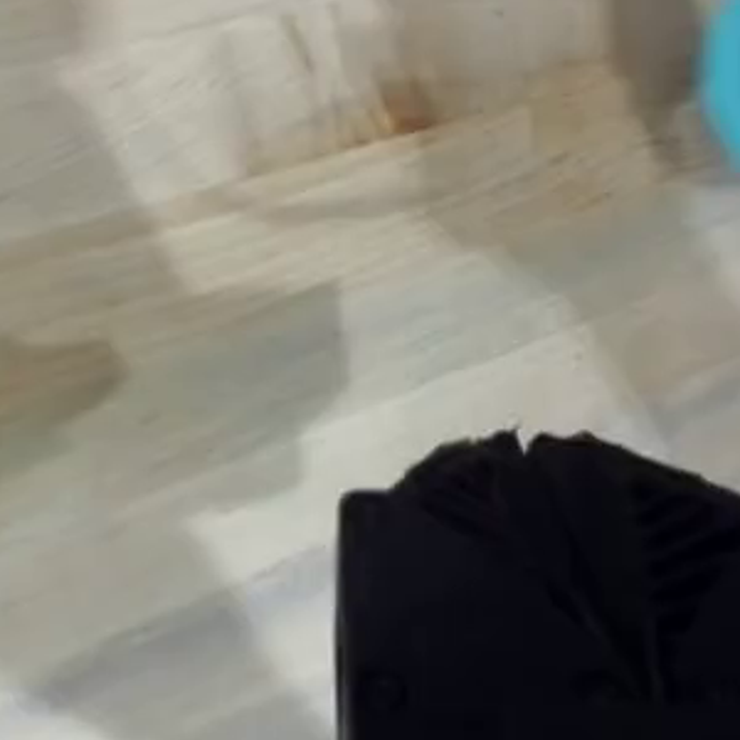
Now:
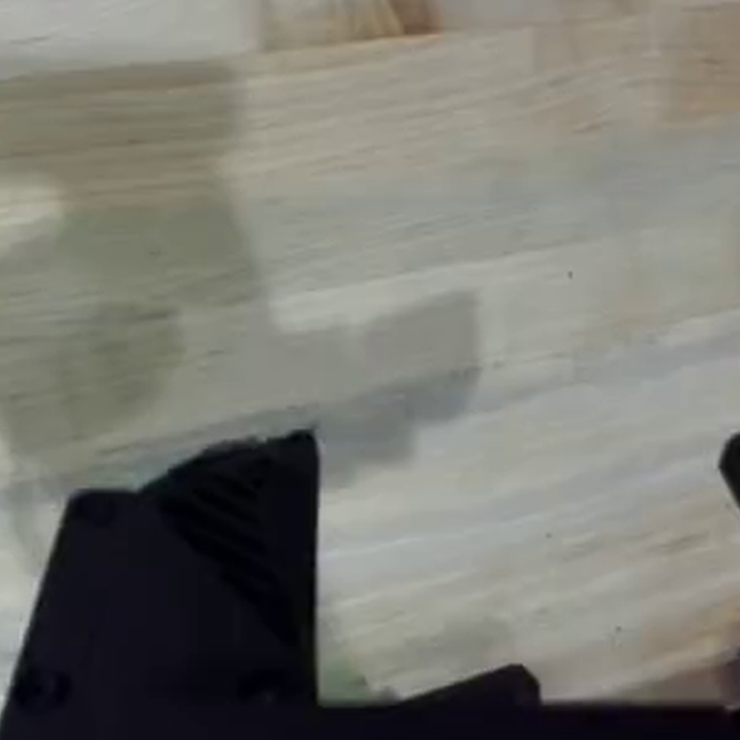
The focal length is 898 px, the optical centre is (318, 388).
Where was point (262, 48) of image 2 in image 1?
[245, 174]
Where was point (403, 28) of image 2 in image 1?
[396, 126]
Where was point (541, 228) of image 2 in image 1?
[548, 314]
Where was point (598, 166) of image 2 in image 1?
[599, 240]
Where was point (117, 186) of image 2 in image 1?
[99, 355]
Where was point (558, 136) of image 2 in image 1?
[560, 216]
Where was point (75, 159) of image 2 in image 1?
[48, 333]
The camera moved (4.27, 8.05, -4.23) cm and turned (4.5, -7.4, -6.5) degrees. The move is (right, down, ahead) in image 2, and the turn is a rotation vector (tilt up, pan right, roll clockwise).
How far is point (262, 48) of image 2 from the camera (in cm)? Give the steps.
In image 1: (245, 174)
Lens distortion: small
With the camera's turn undone = (245, 174) rotated by (-4.5, 7.4, 6.5) degrees = (382, 247)
Shift in y = 247 − 48 = 199 px
Pixels from centre = 247 − 388 = -141 px
Depth = (focal length × move down − pixels from centre × move ahead) ÷ shift = (898 × 8.05 − (-141) × (-4.23)) ÷ 199 = (7228.9 − 596.43) ÷ 199 = 6632.47 ÷ 199 = 33.3 cm
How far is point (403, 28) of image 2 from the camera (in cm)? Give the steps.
In image 1: (396, 126)
Lens distortion: small
With the camera's turn undone = (396, 126) rotated by (-4.5, 7.4, 6.5) degrees = (538, 213)
Shift in y = 213 − 28 = 185 px
Pixels from centre = 213 − 388 = -175 px
Depth = (focal length × move down − pixels from centre × move ahead) ÷ shift = (898 × 8.05 − (-175) × (-4.23)) ÷ 185 = (7228.9 − 740.25) ÷ 185 = 6488.65 ÷ 185 = 35.1 cm
